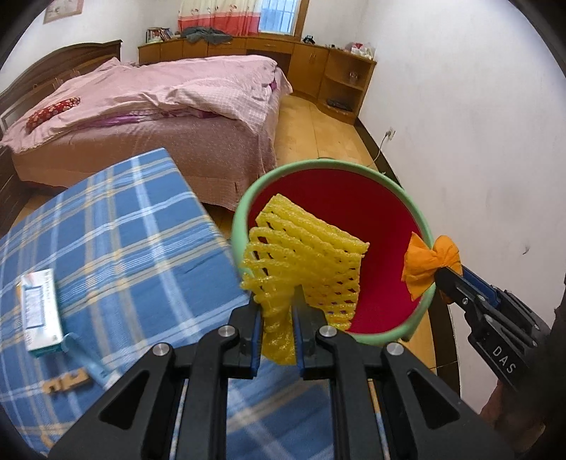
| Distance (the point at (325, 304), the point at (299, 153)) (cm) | 148.6 |
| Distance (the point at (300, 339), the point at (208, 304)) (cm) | 12.0 |
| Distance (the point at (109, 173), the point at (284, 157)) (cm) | 124.4 |
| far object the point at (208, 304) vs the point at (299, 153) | point at (299, 153) |
